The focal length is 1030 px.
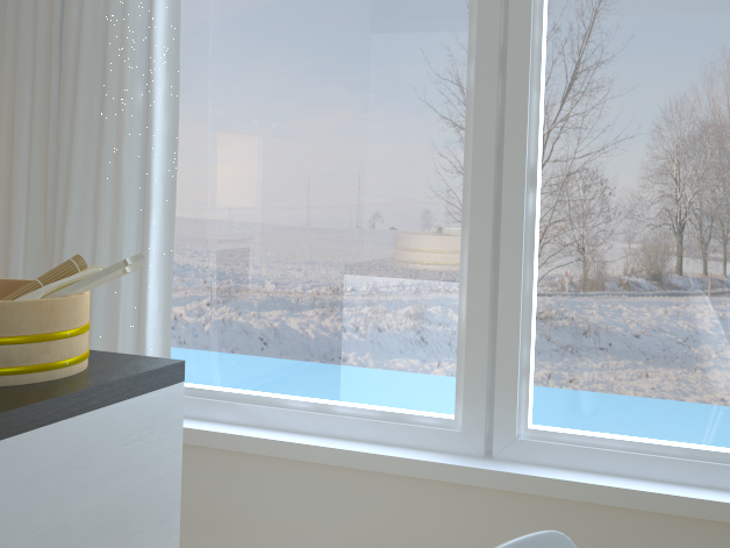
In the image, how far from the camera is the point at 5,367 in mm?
1678

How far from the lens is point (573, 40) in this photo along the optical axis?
276 centimetres

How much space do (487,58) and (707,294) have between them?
0.86 metres

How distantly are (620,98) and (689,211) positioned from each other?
35 centimetres

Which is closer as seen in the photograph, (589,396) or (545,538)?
(545,538)

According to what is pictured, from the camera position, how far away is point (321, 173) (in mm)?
3055

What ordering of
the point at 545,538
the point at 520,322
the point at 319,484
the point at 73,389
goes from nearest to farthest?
1. the point at 545,538
2. the point at 73,389
3. the point at 520,322
4. the point at 319,484

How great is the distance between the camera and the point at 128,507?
5.99 feet

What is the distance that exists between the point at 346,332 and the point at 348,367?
4.1 inches

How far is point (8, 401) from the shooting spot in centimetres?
157

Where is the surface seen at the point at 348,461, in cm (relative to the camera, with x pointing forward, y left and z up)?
(293, 5, -52)

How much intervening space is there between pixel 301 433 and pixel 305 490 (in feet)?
0.54

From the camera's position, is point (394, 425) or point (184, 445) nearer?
point (394, 425)

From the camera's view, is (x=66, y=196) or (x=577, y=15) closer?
(x=577, y=15)

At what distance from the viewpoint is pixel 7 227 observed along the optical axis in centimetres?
329

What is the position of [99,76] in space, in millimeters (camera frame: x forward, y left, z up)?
(3110, 813, 604)

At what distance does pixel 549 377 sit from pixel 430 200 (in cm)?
59

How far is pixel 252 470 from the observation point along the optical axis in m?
3.10

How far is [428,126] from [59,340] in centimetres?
147

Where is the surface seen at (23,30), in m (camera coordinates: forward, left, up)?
(3.21, 1.08, 0.77)

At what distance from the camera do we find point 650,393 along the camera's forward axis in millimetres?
2756

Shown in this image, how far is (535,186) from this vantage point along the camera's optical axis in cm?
281

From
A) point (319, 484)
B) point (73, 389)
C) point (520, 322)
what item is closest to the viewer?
point (73, 389)
